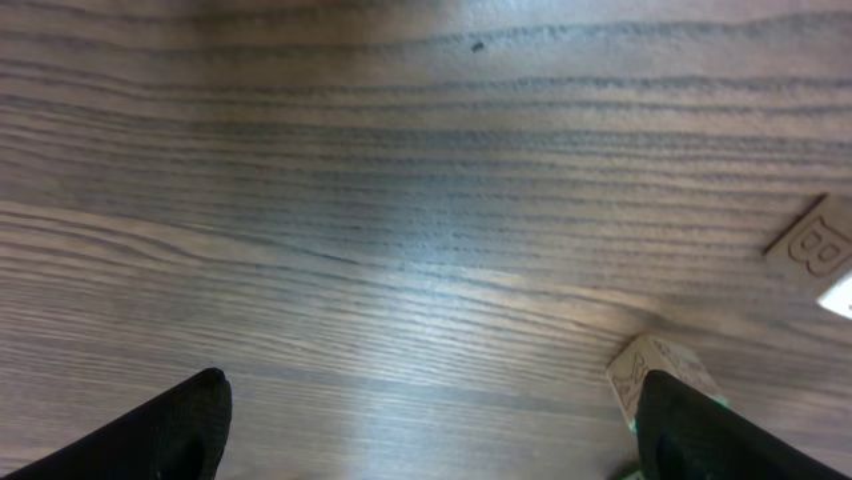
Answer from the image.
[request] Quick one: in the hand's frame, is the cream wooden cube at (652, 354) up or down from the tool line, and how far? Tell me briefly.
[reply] Go 2.1 in down.
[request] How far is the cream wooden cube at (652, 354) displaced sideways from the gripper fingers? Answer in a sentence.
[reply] The arm's lateral step to align the jaws with the cream wooden cube at (652, 354) is 3.8 in right.
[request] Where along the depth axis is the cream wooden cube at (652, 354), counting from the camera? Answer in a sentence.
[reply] Measured from the camera, the cream wooden cube at (652, 354) is 7.3 in away.
